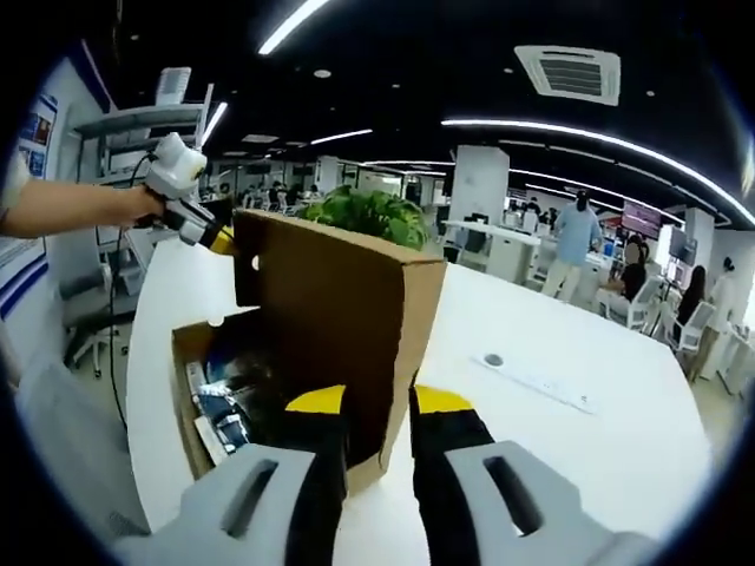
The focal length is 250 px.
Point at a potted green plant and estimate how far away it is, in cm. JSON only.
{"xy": [375, 212], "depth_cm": 62.1}
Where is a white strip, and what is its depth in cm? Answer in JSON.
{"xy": [546, 126], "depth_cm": 264.7}
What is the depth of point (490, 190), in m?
5.01
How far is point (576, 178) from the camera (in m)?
4.18
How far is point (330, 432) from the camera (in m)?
0.07
